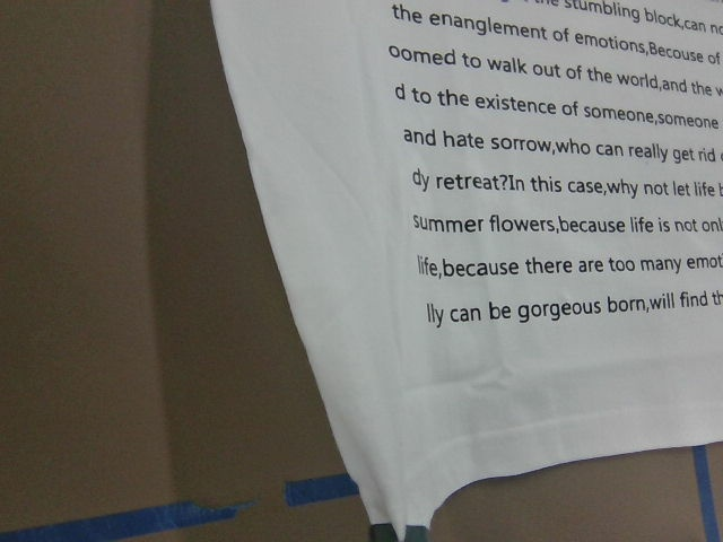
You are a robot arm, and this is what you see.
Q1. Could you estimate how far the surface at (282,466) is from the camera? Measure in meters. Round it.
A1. 0.22

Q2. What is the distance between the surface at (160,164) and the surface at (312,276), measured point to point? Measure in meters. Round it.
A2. 0.09

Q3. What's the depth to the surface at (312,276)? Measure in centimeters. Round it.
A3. 20

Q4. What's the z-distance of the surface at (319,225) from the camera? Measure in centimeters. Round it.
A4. 21

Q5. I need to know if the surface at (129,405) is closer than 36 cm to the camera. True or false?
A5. true

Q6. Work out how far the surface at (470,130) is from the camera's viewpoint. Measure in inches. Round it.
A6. 10

